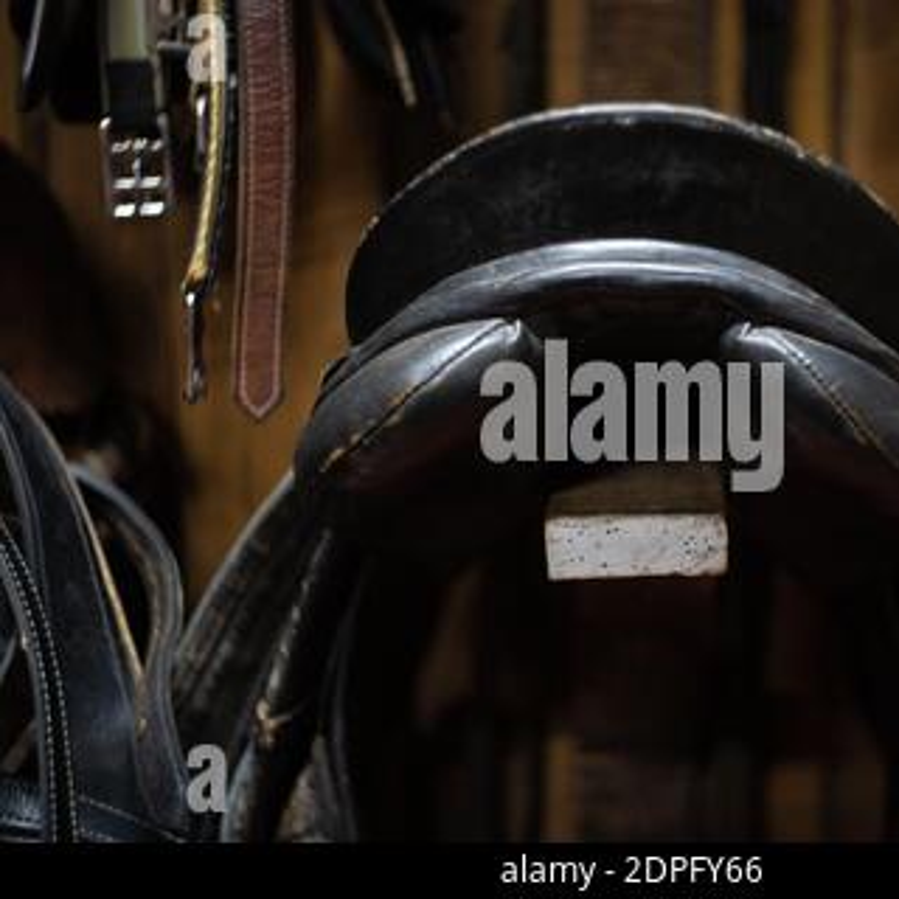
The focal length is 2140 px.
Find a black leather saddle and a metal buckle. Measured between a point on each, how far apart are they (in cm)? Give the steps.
Black leather saddle: pixel (470, 521), depth ≈ 107.3 cm
Metal buckle: pixel (136, 172), depth ≈ 116.5 cm
Offset in the image plane ≈ 26.5 cm
Depth offset = 116.5 − 107.3 = 9.2 cm
Straight-line distance = √(offset in the image plane² + depth offset²) = √(26.5² + 9.2²) = 28.1 cm
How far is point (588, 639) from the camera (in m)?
1.333
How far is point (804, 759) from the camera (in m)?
1.336
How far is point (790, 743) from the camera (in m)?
1.338
